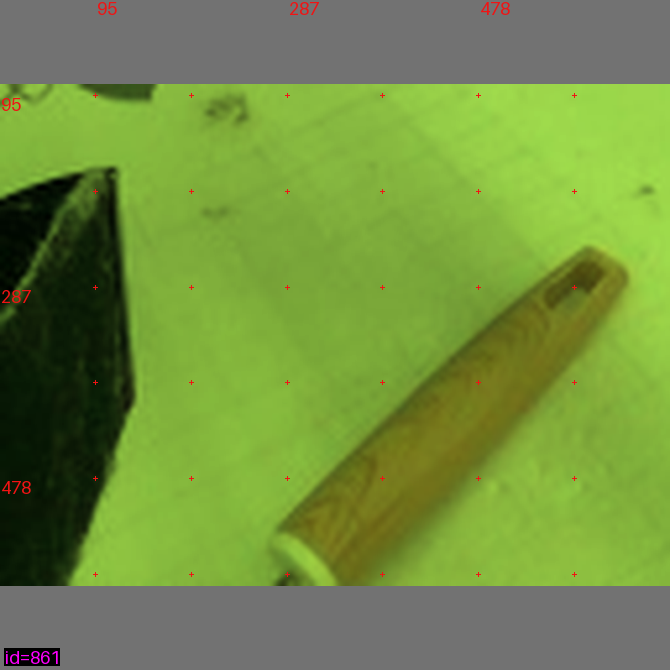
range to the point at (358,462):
10.5 in
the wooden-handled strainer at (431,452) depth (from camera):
10.5 in
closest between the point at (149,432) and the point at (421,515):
the point at (421,515)
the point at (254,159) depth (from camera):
15.3 in
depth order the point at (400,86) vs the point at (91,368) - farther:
the point at (400,86)
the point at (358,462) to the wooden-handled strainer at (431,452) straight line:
0.7 in
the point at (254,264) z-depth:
13.9 in
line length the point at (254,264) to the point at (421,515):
4.6 in
